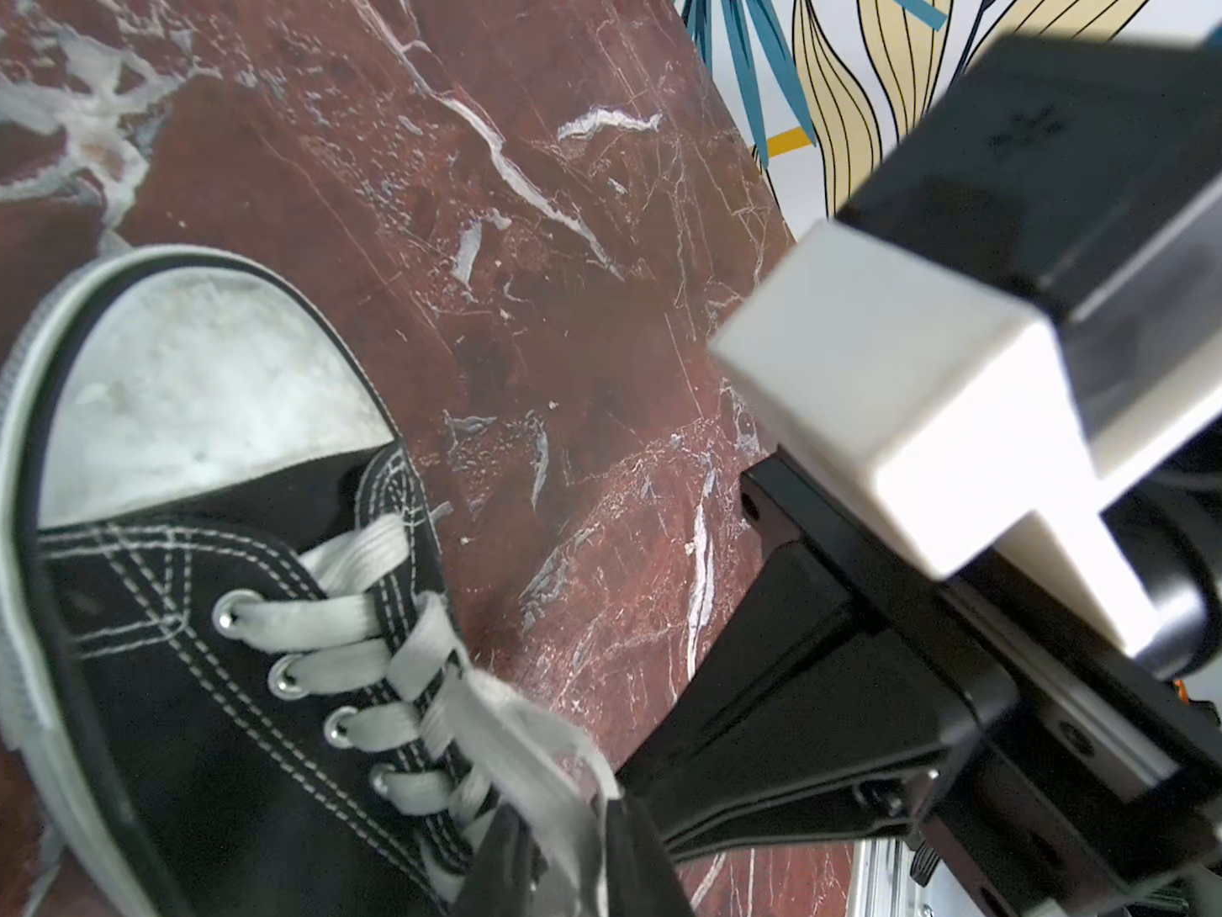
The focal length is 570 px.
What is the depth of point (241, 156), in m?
0.175
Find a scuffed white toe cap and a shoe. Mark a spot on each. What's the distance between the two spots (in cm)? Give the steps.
Scuffed white toe cap: at (213, 390), depth ≈ 11.5 cm
Shoe: at (263, 734), depth ≈ 11.9 cm
Gap in the image plane ≈ 6.8 cm
Depth gap = 11.9 − 11.5 = 0.4 cm
Total distance = √(gap in the image plane² + depth gap²) = √(6.8² + 0.4²) = 6.8 cm
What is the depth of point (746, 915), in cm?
25.0
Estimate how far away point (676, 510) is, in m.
0.287
